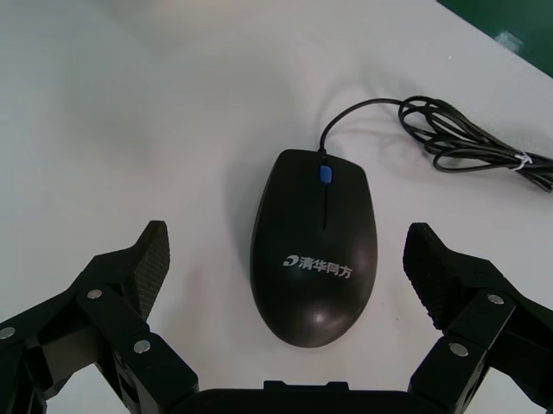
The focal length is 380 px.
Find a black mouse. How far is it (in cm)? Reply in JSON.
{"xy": [314, 241], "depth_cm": 19.3}
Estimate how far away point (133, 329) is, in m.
0.08
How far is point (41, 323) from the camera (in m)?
0.09
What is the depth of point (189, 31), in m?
0.29
